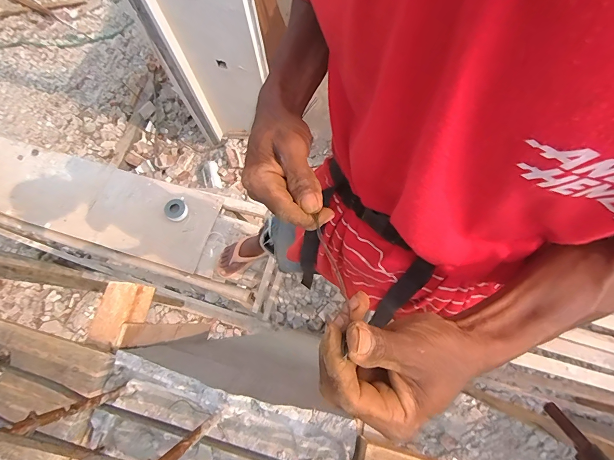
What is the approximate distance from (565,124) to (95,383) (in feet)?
1.470

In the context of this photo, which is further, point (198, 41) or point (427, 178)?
point (198, 41)

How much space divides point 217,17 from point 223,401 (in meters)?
2.015

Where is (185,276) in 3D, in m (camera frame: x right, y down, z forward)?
(-0.461, 0.176, 1.274)

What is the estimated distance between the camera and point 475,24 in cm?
16.2

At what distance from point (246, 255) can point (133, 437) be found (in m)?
0.902

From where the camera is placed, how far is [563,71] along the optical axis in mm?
153

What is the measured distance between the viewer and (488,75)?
172 mm

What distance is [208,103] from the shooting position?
2317mm

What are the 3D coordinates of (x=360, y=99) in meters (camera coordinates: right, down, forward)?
(0.045, -0.110, 0.283)

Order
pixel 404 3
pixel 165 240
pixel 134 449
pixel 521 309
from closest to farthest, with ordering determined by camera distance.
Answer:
pixel 404 3, pixel 521 309, pixel 134 449, pixel 165 240

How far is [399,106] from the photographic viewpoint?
0.238 m

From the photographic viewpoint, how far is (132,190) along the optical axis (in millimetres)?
1353

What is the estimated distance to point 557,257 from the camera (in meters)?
0.296

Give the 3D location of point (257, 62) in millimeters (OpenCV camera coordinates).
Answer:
(-311, -1062, 2136)

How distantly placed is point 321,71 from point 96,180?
4.322ft

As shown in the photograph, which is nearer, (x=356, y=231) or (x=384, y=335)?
(x=384, y=335)

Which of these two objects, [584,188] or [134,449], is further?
[134,449]

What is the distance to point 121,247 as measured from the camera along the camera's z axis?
1.296 metres

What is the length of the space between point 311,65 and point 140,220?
3.890 ft

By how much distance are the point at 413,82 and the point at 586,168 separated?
4.31 inches

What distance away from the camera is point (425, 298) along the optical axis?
40.4 centimetres

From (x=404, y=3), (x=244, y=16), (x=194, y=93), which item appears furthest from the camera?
(x=194, y=93)
